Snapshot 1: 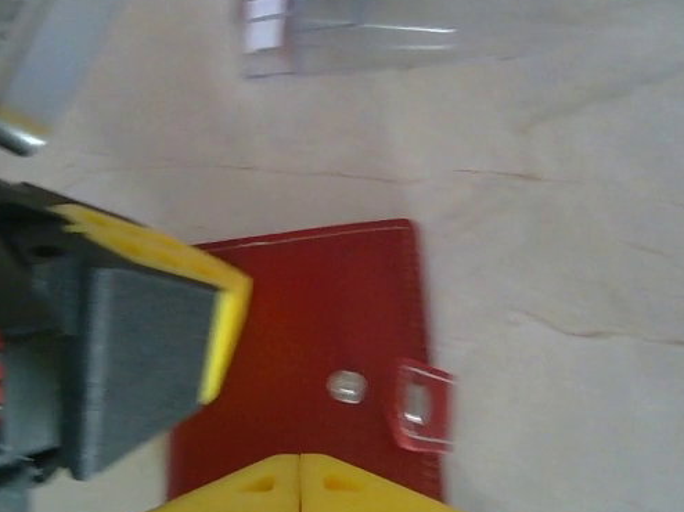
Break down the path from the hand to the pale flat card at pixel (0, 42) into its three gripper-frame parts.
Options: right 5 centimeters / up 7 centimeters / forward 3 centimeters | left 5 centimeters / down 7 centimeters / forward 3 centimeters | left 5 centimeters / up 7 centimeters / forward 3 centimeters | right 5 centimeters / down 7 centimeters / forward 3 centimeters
left 5 centimeters / up 7 centimeters / forward 3 centimeters
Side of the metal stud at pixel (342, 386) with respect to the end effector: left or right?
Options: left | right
right
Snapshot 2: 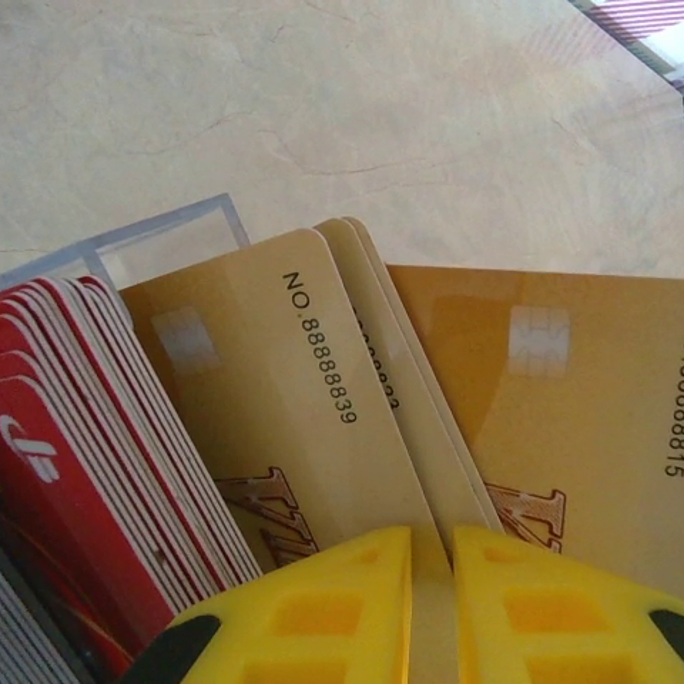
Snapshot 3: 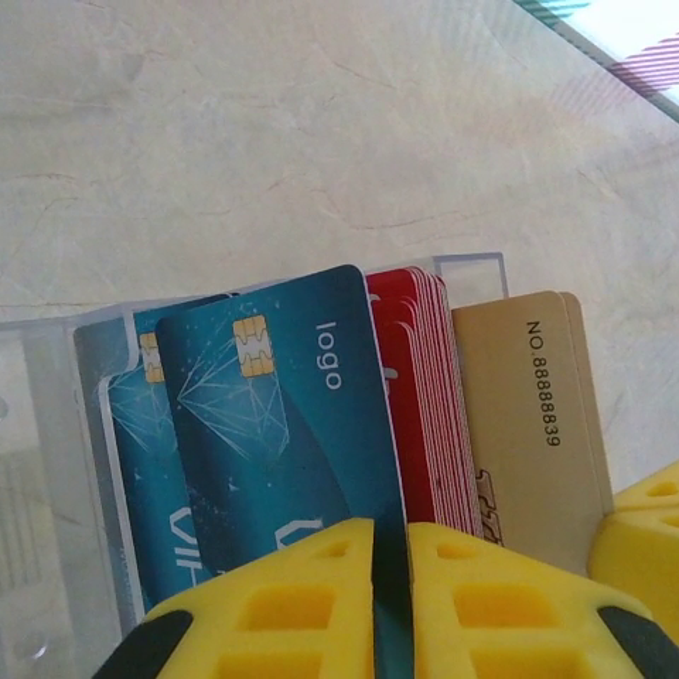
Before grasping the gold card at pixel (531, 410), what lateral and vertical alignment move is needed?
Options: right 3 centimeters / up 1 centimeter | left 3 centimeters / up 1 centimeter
right 3 centimeters / up 1 centimeter
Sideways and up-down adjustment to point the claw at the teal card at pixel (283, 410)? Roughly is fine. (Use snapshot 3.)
left 2 centimeters / up 2 centimeters
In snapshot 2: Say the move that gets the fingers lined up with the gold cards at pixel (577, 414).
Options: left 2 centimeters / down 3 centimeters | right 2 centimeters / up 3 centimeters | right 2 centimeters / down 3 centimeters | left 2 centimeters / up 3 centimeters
right 2 centimeters / up 3 centimeters
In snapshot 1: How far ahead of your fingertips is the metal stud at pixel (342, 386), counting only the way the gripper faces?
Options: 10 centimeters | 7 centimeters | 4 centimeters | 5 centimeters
7 centimeters
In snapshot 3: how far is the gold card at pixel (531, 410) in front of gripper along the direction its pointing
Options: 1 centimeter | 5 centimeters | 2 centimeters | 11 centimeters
2 centimeters
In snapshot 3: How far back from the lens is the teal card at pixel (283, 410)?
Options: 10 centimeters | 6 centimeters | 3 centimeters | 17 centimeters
10 centimeters
